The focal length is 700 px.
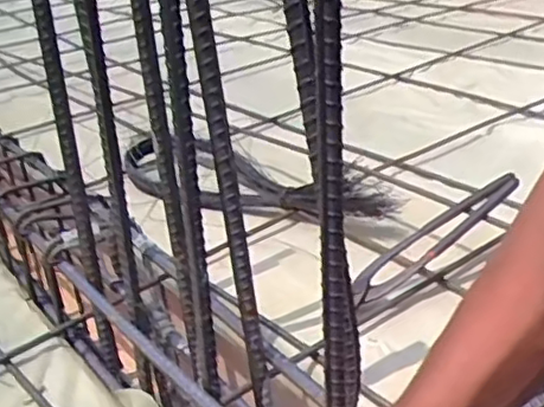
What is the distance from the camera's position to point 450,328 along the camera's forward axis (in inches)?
12.32

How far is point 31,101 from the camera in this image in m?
1.080

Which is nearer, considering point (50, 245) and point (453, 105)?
point (50, 245)

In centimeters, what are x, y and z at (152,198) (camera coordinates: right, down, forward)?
(-14.4, -0.6, 84.5)

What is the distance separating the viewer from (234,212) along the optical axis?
16.80 inches

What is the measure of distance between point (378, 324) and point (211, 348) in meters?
0.214

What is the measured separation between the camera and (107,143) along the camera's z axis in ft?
1.581

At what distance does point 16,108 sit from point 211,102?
0.763 metres

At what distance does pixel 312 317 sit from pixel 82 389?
20.8 centimetres

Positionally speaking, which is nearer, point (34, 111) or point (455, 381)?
point (455, 381)

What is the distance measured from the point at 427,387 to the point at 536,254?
0.075 meters

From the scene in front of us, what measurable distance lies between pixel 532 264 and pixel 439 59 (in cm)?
112.5

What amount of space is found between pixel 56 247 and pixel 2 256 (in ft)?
0.583

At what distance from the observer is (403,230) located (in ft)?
2.458

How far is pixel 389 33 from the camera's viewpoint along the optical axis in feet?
4.917

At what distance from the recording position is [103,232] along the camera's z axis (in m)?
0.638

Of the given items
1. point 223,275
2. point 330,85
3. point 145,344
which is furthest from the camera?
point 223,275

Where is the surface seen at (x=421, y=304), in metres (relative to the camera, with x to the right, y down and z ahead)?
(0.139, 0.095, 0.646)

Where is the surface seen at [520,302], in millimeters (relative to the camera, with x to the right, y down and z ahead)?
(106, 42, 293)

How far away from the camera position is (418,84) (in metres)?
1.257

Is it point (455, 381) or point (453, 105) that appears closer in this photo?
point (455, 381)

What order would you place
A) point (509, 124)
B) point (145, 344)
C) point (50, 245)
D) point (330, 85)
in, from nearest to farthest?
1. point (330, 85)
2. point (145, 344)
3. point (50, 245)
4. point (509, 124)

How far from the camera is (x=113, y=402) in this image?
55.7cm
